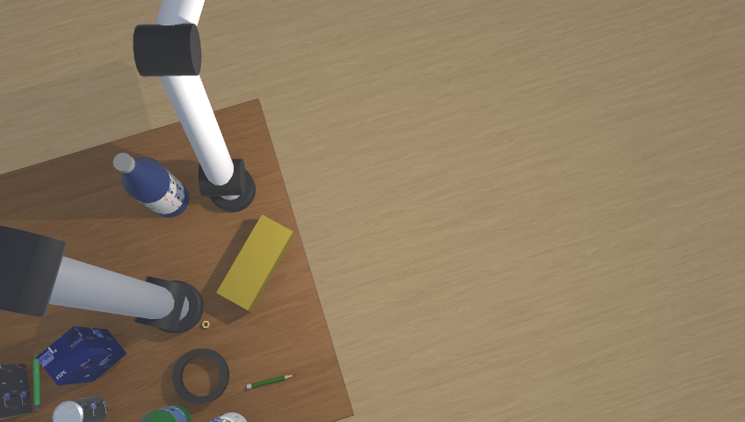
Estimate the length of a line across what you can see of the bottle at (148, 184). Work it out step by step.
Real span ~ 7.3 cm
Opposite edges: (135, 199), (164, 167)
Span in pixels = sqrt((164 - 135)**2 + (199 - 167)**2) = 43 px
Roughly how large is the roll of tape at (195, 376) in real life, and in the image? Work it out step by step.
Real span ~ 10.6 cm
Opposite edges: (172, 376), (228, 376)
Span in pixels = 228 - 172 = 56 px
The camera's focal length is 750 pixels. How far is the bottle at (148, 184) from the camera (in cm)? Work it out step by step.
Depth = focal length * real span / span in pixels = 750 * 7.3 / 43 = 127.3 cm
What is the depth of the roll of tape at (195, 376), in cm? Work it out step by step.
Depth = focal length * real span / span in pixels = 750 * 10.6 / 56 = 142.0 cm
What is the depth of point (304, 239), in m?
2.176
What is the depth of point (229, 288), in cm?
142.1
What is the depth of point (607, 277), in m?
2.164
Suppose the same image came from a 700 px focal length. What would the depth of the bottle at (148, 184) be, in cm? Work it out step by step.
Depth = focal length * real span / span in pixels = 700 * 7.3 / 43 = 118.8 cm
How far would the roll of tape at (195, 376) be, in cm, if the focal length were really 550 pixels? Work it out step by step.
Depth = focal length * real span / span in pixels = 550 * 10.6 / 56 = 104.1 cm
